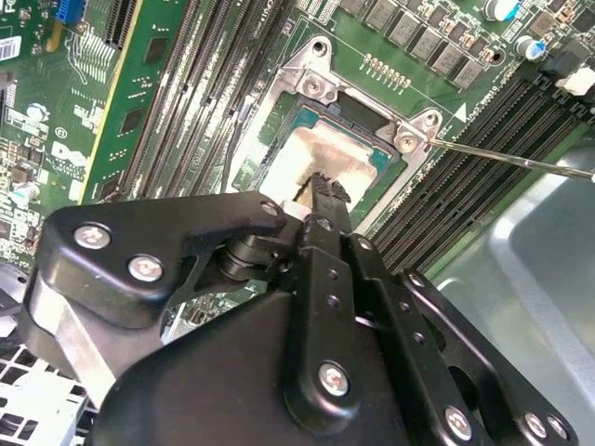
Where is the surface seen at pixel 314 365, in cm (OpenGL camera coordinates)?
(0.3, -2.5, -6.3)

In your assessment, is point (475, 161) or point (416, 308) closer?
point (416, 308)

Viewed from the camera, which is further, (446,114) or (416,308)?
(446,114)

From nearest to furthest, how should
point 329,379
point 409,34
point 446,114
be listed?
point 329,379 < point 409,34 < point 446,114

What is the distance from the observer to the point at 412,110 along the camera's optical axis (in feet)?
0.51

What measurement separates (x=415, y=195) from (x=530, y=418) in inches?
4.43

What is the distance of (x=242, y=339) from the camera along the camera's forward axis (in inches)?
2.69

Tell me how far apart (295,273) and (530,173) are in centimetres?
13.6

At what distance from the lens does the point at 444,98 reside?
0.15m

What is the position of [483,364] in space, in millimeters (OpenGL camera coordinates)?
(49, -37, -94)

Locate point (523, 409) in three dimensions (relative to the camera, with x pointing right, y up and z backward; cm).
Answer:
(5.2, -4.3, -8.3)

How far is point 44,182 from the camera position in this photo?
179mm

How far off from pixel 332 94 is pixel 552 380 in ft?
0.44

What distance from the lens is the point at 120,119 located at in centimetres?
13.4

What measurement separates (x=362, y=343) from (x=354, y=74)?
0.11 m

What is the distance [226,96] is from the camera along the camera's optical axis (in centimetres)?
15.2

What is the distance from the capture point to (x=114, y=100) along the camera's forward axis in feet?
0.41

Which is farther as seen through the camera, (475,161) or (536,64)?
(475,161)

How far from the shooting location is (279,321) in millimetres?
77

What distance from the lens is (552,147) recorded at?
0.528 ft

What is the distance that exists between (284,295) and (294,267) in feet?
0.06

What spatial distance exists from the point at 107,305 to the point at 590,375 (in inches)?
5.85

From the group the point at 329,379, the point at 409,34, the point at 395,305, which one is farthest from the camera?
the point at 409,34
